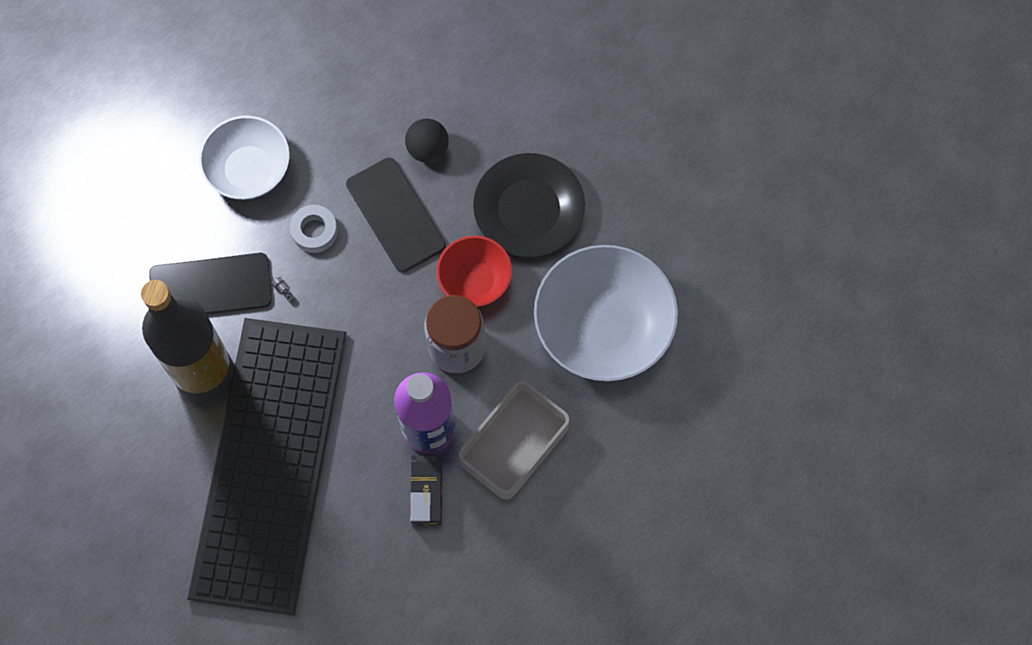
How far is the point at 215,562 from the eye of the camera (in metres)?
2.061

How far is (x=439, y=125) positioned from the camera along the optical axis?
2203 millimetres

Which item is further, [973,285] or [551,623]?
[973,285]

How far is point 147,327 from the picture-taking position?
1951 mm

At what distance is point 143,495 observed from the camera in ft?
6.896

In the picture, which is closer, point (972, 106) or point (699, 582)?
point (699, 582)

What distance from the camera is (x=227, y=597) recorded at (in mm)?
2047

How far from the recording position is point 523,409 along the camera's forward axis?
212.9 cm

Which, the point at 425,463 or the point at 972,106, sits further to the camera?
the point at 972,106

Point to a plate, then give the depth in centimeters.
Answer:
(529, 204), 221.5 centimeters

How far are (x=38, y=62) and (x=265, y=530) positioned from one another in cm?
71.8

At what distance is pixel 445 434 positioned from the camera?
206.9cm

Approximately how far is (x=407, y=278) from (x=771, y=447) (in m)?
0.504

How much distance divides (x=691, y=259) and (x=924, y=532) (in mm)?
445

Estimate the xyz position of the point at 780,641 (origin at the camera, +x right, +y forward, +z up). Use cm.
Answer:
(31.4, 204.0, -37.8)

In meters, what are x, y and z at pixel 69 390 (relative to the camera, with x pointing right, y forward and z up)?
(-0.557, 2.145, -0.085)

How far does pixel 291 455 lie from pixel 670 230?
0.559 meters

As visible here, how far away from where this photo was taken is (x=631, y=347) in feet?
7.058
